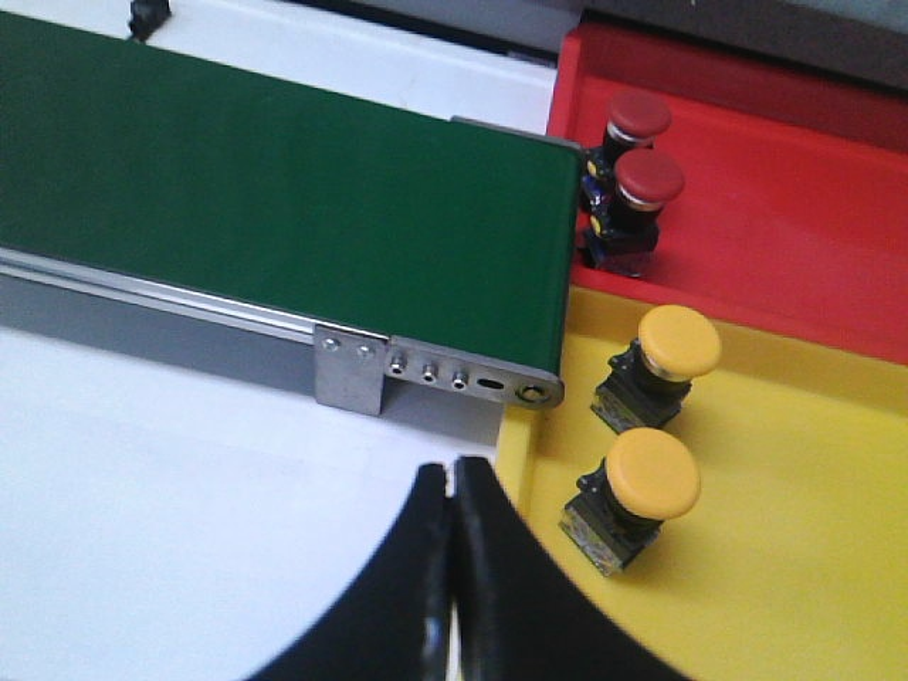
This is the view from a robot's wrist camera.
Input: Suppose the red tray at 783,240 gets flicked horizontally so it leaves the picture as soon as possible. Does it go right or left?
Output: Right.
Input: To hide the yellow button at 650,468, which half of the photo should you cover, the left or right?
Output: Right.
